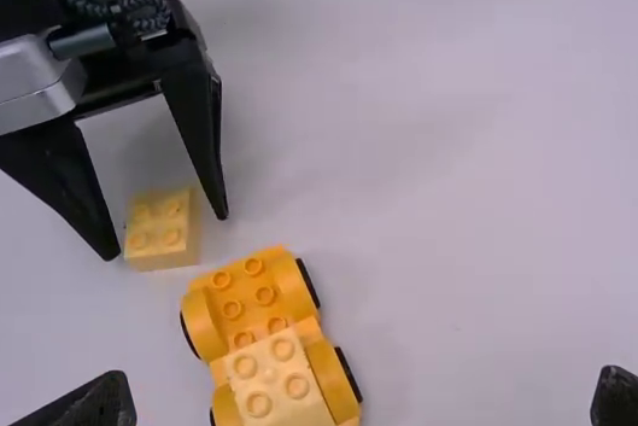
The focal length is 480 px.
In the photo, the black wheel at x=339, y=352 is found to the left of the gripper.
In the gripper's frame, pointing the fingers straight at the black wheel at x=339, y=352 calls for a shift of 0.4 inches to the left and 2.7 inches down.
